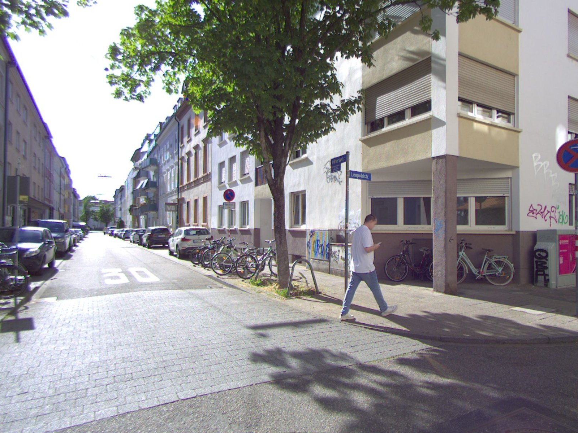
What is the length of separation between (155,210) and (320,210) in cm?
3755

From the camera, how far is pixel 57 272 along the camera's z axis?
11.9m

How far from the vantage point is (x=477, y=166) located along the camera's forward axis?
9.83 m

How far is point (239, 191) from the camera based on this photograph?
64.1 feet

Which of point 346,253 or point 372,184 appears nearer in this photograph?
point 346,253

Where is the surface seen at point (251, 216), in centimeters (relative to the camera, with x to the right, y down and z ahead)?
(-184, -1, 1785)

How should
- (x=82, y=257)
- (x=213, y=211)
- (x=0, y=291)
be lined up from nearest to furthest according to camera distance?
(x=0, y=291) → (x=82, y=257) → (x=213, y=211)

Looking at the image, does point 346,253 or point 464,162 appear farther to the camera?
point 464,162

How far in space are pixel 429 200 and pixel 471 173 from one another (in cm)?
254

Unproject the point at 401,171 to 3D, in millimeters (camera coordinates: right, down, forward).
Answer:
(3311, -1282, 10402)

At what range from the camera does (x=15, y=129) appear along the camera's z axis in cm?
2829

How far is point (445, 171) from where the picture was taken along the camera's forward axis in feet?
26.5

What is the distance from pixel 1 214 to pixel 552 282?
29056 millimetres

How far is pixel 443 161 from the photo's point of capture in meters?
8.05

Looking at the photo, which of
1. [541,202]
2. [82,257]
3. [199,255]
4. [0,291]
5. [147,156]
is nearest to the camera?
[0,291]

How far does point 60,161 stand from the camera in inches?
2420

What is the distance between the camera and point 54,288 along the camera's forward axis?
8.84m

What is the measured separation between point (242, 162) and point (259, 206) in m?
2.75

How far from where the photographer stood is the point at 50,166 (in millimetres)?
50699

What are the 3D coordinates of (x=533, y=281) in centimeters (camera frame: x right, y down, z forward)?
(653, 168, 926)

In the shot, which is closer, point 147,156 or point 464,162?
point 464,162

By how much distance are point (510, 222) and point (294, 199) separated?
25.8ft

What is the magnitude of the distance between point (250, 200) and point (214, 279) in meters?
7.87
